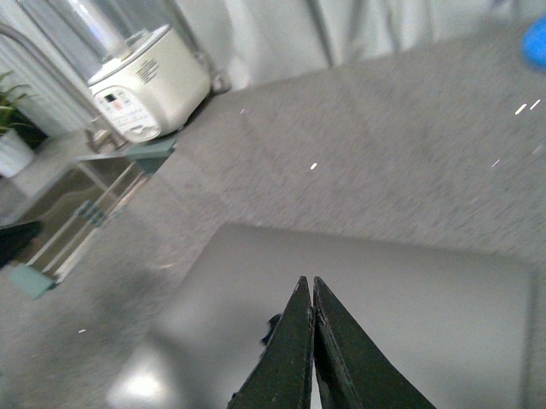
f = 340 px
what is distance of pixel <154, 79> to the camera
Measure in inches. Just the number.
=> 26.9
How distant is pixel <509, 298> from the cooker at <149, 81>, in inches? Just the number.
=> 27.1
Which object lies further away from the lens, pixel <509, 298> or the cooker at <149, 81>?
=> cooker at <149, 81>
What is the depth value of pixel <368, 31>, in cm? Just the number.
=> 55.0
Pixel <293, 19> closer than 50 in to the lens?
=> Yes.
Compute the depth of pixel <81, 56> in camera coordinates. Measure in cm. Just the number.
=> 69.7
